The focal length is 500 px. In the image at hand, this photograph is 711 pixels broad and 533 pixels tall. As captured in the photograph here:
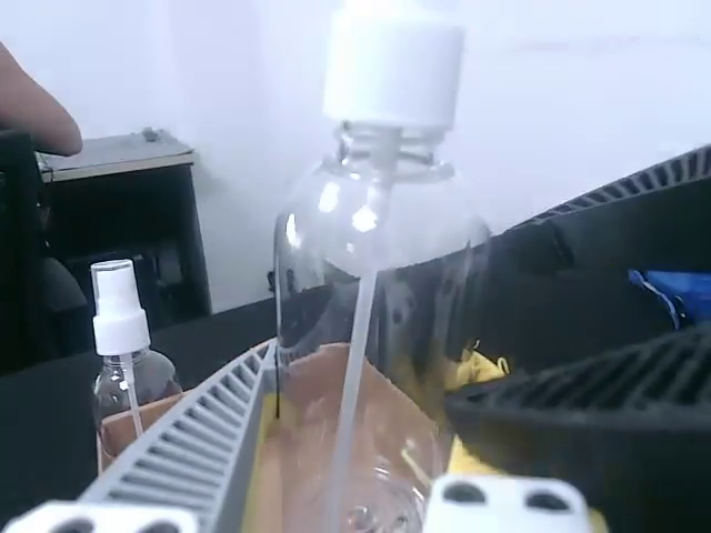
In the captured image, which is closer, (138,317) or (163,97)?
(138,317)

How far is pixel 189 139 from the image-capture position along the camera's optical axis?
5.545ft

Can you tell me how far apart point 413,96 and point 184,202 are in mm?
1610

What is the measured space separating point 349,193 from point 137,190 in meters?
1.600

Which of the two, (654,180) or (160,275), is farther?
(160,275)

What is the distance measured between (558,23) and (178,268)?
52.48 inches

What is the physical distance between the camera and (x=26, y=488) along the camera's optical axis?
0.991ft

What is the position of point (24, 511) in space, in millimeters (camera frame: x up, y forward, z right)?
(-143, 286, -181)

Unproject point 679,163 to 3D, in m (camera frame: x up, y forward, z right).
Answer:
(0.026, 0.137, 0.091)

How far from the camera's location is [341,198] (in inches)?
4.11

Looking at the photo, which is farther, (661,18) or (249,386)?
(661,18)

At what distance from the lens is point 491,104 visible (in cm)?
85.3

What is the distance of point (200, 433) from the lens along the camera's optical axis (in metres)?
0.101

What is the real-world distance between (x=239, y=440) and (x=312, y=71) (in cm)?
144.4

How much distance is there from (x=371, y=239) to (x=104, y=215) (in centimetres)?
162.8

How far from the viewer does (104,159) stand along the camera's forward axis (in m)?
1.485

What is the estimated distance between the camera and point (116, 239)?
5.210 feet

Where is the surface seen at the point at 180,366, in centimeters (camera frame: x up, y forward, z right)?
(-8.9, 42.2, -13.5)

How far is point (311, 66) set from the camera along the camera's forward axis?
1411 millimetres

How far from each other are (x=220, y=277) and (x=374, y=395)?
1.757 m

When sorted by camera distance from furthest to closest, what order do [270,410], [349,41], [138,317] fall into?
[138,317] > [270,410] > [349,41]

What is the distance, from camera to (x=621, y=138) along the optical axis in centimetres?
70.5

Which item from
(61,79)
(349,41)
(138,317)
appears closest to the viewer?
(349,41)
